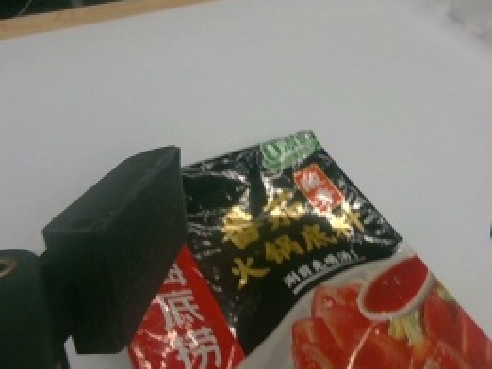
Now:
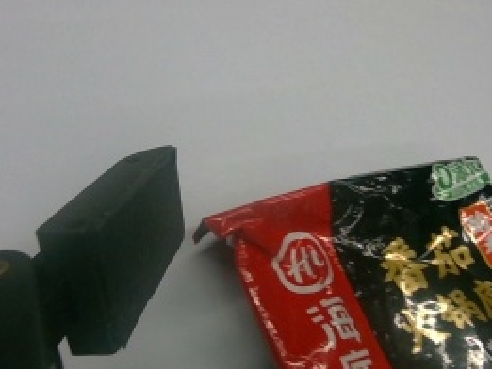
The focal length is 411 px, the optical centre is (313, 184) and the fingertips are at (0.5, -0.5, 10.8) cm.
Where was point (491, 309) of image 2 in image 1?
[311, 244]
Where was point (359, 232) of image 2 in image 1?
[195, 208]
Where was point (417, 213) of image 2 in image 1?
[251, 184]
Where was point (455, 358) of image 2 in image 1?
[269, 284]
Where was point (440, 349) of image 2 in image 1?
[259, 281]
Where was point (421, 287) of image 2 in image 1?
[253, 239]
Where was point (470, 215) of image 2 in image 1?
[303, 177]
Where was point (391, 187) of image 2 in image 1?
[221, 168]
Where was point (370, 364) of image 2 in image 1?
[191, 299]
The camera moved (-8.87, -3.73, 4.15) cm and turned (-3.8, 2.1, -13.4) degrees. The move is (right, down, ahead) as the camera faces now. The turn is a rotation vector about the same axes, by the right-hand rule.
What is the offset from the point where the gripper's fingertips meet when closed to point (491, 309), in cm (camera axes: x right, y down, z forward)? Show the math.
In image 1: (311, 244)
Lens distortion: small
With the camera's turn undone = (311, 244) rotated by (3.8, -2.1, 13.4) degrees = (286, 213)
Disparity in x = 286 - 491 = -205 px
Pixels from centre = 286 - 313 = -27 px
Depth = (focal length · move right - pixels from centre · move ahead) / disparity = (411 · (-8.87) - (-27) · 4.15) / (-205) = (-3645.57 - (-112.05)) / (-205) = -3533.52 / (-205) = 17.2 cm
Right of the camera = (x - centre x) · depth / focal length = (491 - 313) · 17.2 / 411 = 7.4 cm
Down from the camera = (y - centre y) · depth / focal length = (309 - 184) · 17.2 / 411 = 5.2 cm
From the fingertips = (right, down, depth) - fingertips = (7.4, 5.2, 17.2) - (0.5, -0.5, 10.8) = (6.9, 5.7, 6.4) cm
If I closed now, would that point be between the fingertips? no
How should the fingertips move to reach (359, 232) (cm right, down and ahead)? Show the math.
In image 1: (195, 208)
Lens distortion: small
With the camera's turn undone = (195, 208) rotated by (3.8, -2.1, 13.4) degrees = (179, 151)
Disparity in x = 179 - 359 = -180 px
Pixels from centre = 179 - 313 = -134 px
Depth = (focal length · move right - pixels from centre · move ahead) / disparity = (411 · (-8.87) - (-134) · 4.15) / (-180) = (-3645.57 - (-556.1)) / (-180) = -3089.47 / (-180) = 17.2 cm
Right of the camera = (x - centre x) · depth / focal length = (359 - 313) · 17.2 / 411 = 1.9 cm
Down from the camera = (y - centre y) · depth / focal length = (232 - 184) · 17.2 / 411 = 2.0 cm
From the fingertips = (right, down, depth) - fingertips = (1.9, 2.0, 17.2) - (0.5, -0.5, 10.8) = (1.4, 2.5, 6.4) cm
If I closed now, would that point be between the fingertips? no
